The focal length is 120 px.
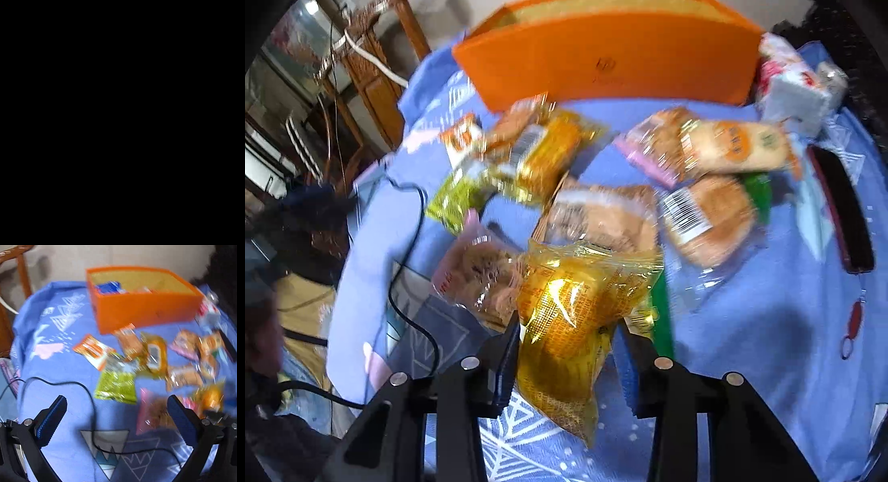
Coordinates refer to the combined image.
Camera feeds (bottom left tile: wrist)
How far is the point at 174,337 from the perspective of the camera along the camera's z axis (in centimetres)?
32.4

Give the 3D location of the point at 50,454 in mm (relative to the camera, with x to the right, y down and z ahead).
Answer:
(-134, 181, 164)

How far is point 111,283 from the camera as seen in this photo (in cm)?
35.9

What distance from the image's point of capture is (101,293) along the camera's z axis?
0.330 m

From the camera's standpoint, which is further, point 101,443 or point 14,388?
point 14,388

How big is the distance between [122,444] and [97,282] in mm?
477

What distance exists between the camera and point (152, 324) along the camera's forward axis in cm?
32.9

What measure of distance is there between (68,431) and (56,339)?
0.235 metres

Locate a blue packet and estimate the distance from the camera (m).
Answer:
[108, 287], 0.341 m

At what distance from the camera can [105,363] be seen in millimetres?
258

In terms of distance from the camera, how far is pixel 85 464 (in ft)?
0.539

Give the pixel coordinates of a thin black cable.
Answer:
(72, 382)

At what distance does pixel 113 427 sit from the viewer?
20.7 cm

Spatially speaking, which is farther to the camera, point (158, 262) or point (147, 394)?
point (158, 262)

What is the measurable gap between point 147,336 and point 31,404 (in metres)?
0.311

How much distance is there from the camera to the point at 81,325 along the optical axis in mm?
328

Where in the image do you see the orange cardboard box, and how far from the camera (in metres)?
(144, 311), 0.276 metres

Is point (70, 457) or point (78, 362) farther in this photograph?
point (78, 362)

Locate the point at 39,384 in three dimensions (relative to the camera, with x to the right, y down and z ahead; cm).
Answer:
(-18.3, 5.0, 23.6)

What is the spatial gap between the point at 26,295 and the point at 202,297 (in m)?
0.597
